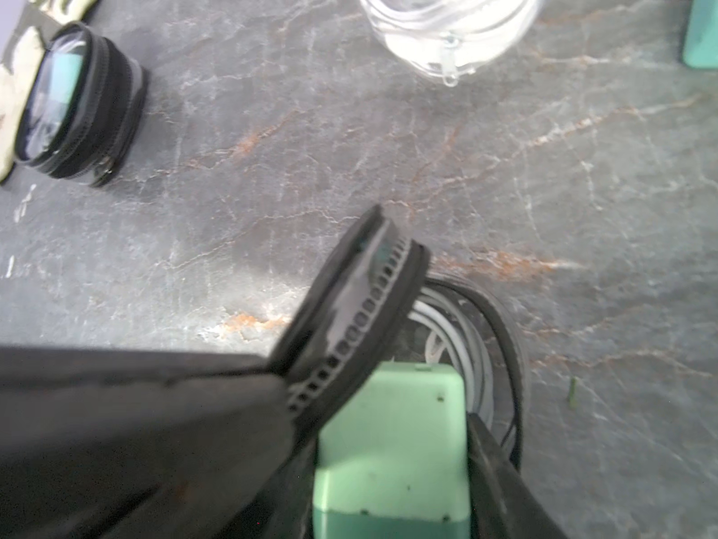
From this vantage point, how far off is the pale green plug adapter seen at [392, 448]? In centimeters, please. 7.3 centimeters.
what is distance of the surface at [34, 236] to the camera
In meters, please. 0.289 meters.
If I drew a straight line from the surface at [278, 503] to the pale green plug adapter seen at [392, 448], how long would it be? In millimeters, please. 26 millimeters.
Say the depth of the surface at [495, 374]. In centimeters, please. 11.3 centimeters.
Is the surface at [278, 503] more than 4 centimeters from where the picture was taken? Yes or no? Yes.
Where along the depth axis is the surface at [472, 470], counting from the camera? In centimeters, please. 7.6 centimeters.
